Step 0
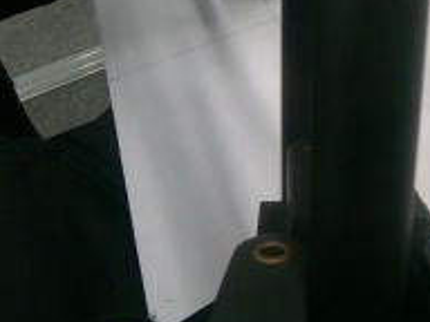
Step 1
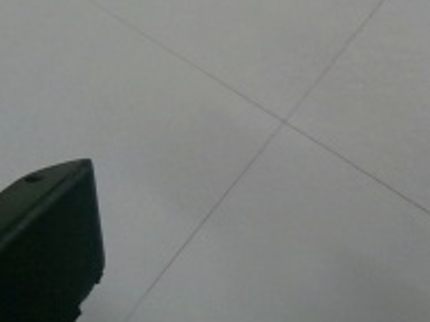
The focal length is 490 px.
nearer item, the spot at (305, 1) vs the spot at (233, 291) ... spot at (233, 291)
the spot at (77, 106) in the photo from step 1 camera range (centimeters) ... 21
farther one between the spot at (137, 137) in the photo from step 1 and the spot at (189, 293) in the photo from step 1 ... spot at (137, 137) in the photo from step 1
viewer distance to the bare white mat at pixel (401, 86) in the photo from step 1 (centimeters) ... 18
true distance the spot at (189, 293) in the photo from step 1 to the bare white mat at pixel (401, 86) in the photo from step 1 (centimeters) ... 11
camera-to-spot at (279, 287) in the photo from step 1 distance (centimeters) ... 16
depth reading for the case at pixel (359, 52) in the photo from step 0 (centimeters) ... 5
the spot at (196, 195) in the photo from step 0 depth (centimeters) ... 24
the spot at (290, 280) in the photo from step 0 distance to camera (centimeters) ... 7
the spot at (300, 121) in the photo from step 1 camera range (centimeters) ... 18
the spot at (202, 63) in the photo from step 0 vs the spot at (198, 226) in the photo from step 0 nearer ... spot at (198, 226) in the photo from step 0
